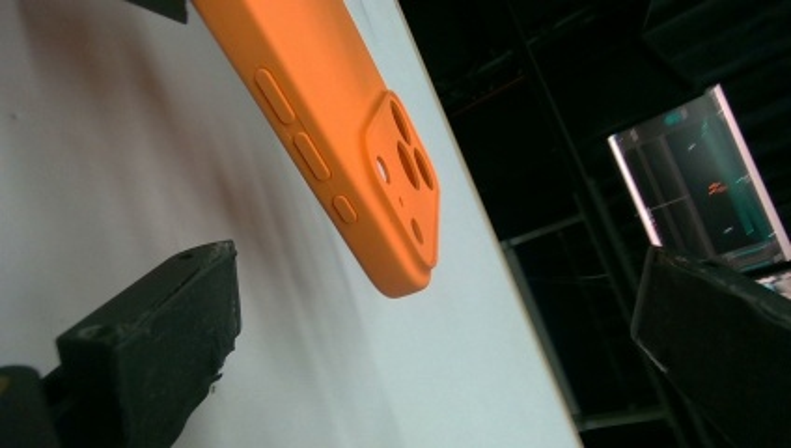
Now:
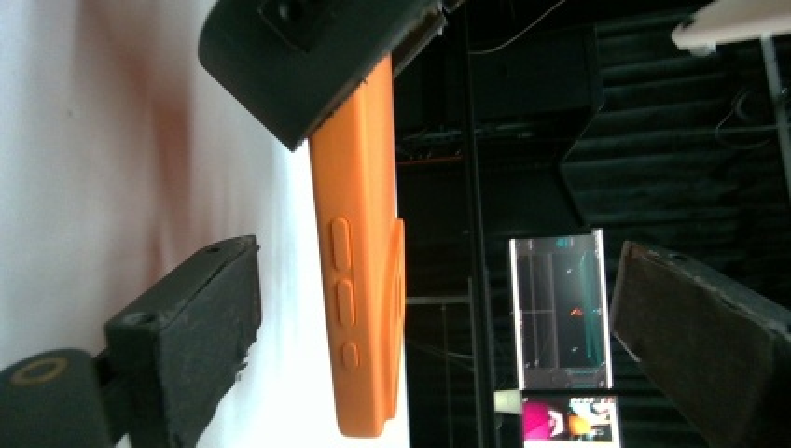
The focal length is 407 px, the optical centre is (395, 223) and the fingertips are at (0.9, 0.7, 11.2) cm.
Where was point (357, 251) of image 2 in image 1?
[294, 99]
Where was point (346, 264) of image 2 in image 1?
[290, 116]
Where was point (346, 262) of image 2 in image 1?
[289, 114]
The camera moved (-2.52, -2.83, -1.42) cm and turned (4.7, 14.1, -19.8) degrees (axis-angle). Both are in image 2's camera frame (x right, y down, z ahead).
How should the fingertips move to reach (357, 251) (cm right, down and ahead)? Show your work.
In image 1: (294, 99)
Lens distortion: small
With the camera's turn undone = (294, 99) rotated by (-4.7, -14.1, 19.8) degrees = (232, 80)
Disparity in y = 80 − 251 = -171 px
Pixels from centre = 80 − 223 = -143 px
Depth = (focal length × move down − pixels from centre × move ahead) ÷ disparity = (407 × (-2.83) − (-143) × (-1.42)) ÷ (-171) = (-1151.81 − 203.06) ÷ (-171) = -1354.87 ÷ (-171) = 7.9 cm
Right of the camera = (x − centre x) × depth ÷ focal length = (357 − 395) × 7.9 ÷ 407 = -0.7 cm
Down from the camera = (y − centre y) × depth ÷ focal length = (251 − 223) × 7.9 ÷ 407 = 0.5 cm
From the fingertips = (right, down, depth) − fingertips = (-0.7, 0.5, 7.9) − (0.9, 0.7, 11.2) = (-1.6, -0.2, -3.3) cm
Is that point where the fingertips would close? maybe
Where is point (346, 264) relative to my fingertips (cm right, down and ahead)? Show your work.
In image 1: (290, 116)
Lens distortion: small
With the camera's turn undone = (290, 116) rotated by (-4.7, -14.1, 19.8) degrees = (221, 94)
Disparity in y = 94 − 264 = -170 px
Pixels from centre = 94 − 223 = -129 px
Depth = (focal length × move down − pixels from centre × move ahead) ÷ disparity = (407 × (-2.83) − (-129) × (-1.42)) ÷ (-170) = (-1151.81 − 183.18) ÷ (-170) = -1334.99 ÷ (-170) = 7.9 cm
Right of the camera = (x − centre x) × depth ÷ focal length = (346 − 395) × 7.9 ÷ 407 = -1.0 cm
Down from the camera = (y − centre y) × depth ÷ focal length = (264 − 223) × 7.9 ÷ 407 = 0.8 cm
From the fingertips = (right, down, depth) − fingertips = (-1.0, 0.8, 7.9) − (0.9, 0.7, 11.2) = (-1.9, 0.1, -3.3) cm
Is that point where the fingertips would close? maybe
